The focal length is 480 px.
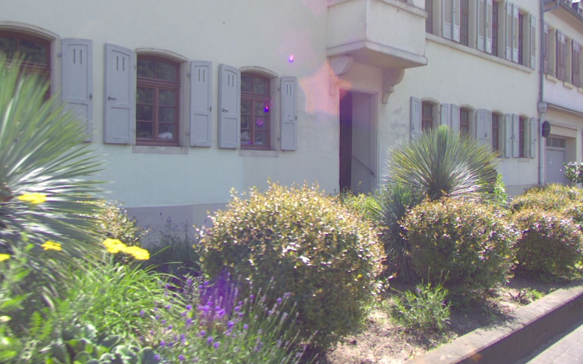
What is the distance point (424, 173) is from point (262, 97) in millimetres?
4435

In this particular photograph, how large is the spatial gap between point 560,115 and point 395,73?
12326 millimetres

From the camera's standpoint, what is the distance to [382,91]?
12128mm

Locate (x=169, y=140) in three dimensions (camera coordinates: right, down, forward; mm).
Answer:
(-2079, -669, 8007)

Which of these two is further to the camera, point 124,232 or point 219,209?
point 219,209

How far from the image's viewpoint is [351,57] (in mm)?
10472

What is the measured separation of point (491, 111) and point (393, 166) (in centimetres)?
1180

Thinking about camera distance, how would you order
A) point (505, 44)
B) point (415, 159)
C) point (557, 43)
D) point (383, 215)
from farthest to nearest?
point (557, 43) > point (505, 44) > point (415, 159) > point (383, 215)

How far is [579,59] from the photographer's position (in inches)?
898

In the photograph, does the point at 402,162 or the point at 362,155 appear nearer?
the point at 402,162

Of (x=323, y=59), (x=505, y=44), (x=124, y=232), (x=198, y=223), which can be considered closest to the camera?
(x=124, y=232)

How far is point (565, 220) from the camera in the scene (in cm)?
644

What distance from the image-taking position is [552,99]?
20.4 m

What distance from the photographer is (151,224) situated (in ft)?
25.1

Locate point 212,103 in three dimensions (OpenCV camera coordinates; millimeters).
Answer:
(-1418, -1353, 8473)

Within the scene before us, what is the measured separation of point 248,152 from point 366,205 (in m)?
3.88

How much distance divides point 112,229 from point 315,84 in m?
5.34

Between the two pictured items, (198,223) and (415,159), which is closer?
(415,159)

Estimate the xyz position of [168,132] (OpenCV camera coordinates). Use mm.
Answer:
(-2113, -822, 8096)

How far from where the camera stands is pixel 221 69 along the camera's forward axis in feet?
27.9

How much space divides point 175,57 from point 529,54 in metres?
15.5

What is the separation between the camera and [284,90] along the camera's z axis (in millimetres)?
9666

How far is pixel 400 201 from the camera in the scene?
5549mm
